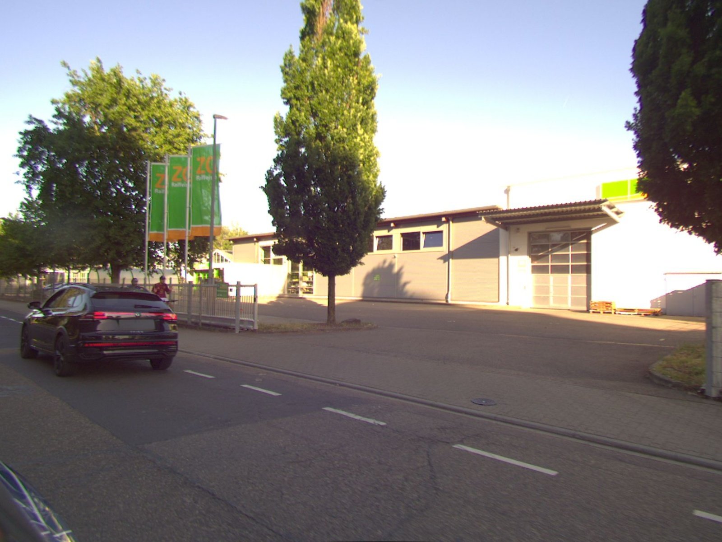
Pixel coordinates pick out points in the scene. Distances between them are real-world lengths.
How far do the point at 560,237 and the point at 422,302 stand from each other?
1146cm

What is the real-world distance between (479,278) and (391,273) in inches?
321

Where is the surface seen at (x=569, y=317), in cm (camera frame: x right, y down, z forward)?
(950, 205, 2002)

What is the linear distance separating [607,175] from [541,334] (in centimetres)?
1633

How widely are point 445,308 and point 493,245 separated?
629 cm

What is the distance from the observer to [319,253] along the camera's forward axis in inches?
686

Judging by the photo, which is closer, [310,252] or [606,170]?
[310,252]

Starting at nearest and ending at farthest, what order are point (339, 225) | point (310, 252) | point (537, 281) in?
point (339, 225) < point (310, 252) < point (537, 281)

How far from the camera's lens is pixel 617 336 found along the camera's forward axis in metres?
13.3

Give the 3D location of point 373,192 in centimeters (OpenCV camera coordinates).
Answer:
(55, -308, 1820)

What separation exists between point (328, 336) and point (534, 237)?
66.4ft

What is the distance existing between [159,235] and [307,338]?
12.1 metres

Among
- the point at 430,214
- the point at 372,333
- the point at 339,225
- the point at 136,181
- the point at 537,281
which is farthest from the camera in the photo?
the point at 430,214

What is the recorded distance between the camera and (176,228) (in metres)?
19.7

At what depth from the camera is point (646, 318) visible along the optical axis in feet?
61.9

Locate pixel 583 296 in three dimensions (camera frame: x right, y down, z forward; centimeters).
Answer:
(1354, 154, 2667)

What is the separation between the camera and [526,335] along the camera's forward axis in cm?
1381

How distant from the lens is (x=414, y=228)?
35.5 meters

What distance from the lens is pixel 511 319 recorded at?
1969 cm

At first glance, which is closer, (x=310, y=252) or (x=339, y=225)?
(x=339, y=225)

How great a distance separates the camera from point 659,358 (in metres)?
8.95

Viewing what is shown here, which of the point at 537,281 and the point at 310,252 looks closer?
the point at 310,252

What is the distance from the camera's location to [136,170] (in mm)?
24357
